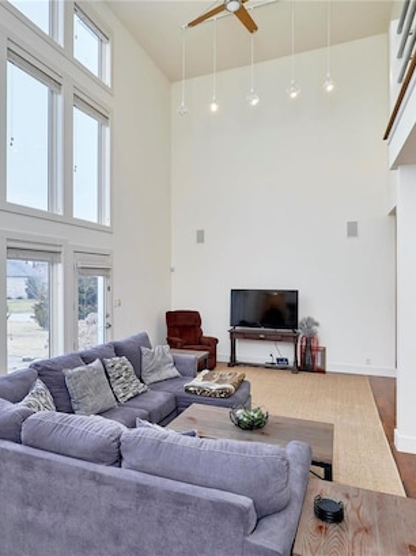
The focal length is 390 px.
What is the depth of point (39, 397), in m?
2.793
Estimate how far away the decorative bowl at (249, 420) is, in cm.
293.9
